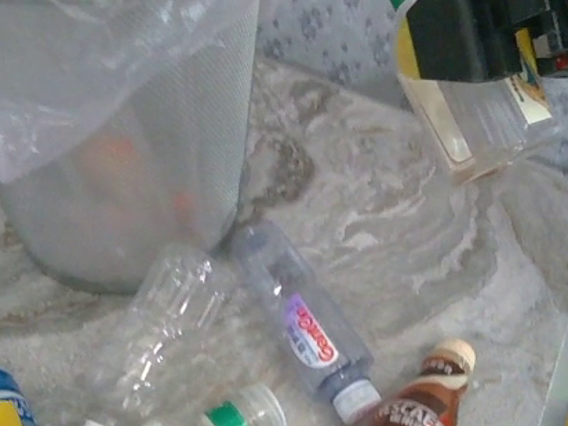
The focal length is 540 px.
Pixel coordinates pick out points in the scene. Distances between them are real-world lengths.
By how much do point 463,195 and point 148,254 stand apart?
0.347 meters

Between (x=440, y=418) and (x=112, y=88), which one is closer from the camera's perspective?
(x=112, y=88)

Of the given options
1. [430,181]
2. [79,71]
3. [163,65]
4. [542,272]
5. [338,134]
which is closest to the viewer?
[79,71]

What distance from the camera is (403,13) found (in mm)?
329

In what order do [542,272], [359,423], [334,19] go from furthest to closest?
[334,19] → [542,272] → [359,423]

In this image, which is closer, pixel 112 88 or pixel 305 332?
pixel 112 88

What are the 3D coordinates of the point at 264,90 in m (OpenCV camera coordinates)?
(-0.026, -0.160, 0.712)

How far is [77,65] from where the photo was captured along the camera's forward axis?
0.940ft

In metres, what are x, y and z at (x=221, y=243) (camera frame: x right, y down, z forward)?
(-0.059, 0.029, 0.507)

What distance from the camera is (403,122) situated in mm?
682

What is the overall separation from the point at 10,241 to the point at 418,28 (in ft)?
1.355

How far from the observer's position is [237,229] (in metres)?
0.534

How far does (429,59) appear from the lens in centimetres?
28.7

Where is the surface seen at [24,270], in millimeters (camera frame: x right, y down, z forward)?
(-234, 52, 483)

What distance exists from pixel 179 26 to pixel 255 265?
248 millimetres

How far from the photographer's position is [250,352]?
0.441 metres

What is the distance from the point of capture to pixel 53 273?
0.470 m

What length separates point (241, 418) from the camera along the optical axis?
35.6cm

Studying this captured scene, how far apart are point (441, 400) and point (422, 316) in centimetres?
11.5

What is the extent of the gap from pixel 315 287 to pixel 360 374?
87 mm

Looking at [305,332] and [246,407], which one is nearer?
[246,407]

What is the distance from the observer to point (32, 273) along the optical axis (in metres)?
0.481

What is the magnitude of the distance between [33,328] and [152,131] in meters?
0.211
